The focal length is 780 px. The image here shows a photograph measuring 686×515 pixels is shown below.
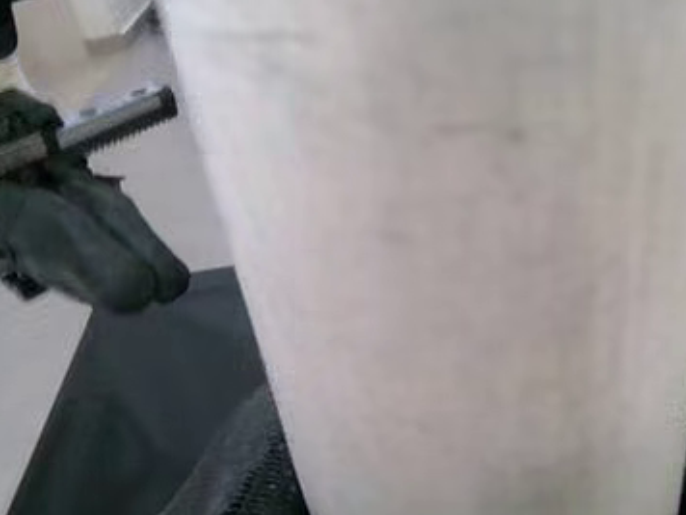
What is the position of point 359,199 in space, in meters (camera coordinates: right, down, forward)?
(0.001, -0.004, 0.051)

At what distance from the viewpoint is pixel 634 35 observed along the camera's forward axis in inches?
1.84

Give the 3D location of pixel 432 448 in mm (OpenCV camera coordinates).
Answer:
(6, 13, 53)

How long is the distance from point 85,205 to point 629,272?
0.721 ft

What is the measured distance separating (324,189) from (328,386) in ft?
0.046

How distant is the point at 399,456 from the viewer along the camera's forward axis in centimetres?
5.4

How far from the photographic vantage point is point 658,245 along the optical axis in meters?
0.051

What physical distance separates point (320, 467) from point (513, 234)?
0.024 m

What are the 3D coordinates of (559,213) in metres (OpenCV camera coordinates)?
(0.014, -0.003, 0.049)

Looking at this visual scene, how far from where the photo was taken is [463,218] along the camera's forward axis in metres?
0.050

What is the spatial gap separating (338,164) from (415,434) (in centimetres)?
1.9

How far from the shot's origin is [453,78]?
0.047m

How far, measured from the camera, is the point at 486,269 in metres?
0.050

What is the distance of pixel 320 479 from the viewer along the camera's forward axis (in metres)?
0.061

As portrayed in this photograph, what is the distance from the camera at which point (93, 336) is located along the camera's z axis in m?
0.411

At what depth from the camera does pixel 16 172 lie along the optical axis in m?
0.246
